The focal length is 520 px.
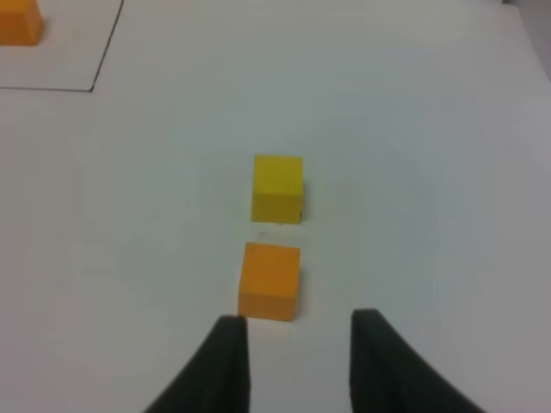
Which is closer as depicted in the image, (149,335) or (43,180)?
(149,335)

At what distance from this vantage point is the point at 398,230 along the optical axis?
448 mm

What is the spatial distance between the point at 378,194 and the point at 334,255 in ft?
0.265

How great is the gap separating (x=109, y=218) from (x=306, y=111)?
0.731 feet

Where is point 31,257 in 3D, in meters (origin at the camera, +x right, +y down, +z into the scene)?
(-0.189, 0.039, 0.407)

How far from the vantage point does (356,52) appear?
0.601m

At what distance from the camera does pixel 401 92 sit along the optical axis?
1.843 feet

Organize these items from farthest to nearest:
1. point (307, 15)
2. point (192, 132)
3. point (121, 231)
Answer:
point (307, 15)
point (192, 132)
point (121, 231)

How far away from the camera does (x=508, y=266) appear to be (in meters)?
0.433

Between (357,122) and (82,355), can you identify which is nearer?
(82,355)

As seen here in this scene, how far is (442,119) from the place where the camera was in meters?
0.540

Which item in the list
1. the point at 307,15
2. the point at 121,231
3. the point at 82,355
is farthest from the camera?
the point at 307,15

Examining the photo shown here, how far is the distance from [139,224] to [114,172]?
6.3 centimetres

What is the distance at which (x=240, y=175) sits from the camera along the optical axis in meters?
0.474

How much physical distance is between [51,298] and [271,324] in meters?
0.162

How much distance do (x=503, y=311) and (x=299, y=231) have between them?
170 millimetres

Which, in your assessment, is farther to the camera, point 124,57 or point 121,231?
point 124,57

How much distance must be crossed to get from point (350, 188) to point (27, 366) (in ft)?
0.950

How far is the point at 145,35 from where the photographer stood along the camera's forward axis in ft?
1.947

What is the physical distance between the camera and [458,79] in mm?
582

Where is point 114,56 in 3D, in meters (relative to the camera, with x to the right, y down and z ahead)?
(-0.174, -0.162, 0.567)

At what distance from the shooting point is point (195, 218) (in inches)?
17.36

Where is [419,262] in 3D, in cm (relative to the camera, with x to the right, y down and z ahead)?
(11.6, 4.5, 42.9)
